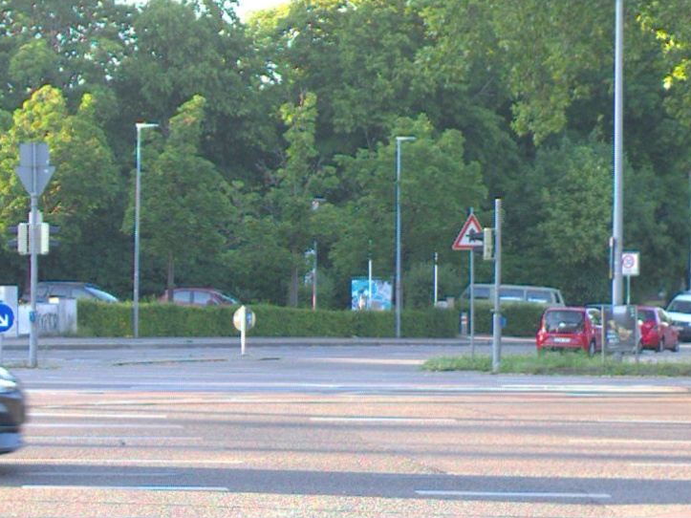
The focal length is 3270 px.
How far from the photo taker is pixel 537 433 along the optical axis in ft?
107

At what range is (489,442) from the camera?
3111 centimetres

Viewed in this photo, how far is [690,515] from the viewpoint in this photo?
24.1 meters

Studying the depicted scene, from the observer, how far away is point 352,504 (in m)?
24.1

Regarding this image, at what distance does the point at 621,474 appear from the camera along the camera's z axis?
2740 centimetres

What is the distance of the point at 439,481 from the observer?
26.6 meters

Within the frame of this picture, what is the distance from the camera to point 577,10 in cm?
6580

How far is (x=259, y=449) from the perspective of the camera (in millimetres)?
29664

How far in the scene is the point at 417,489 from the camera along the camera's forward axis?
25.5 m
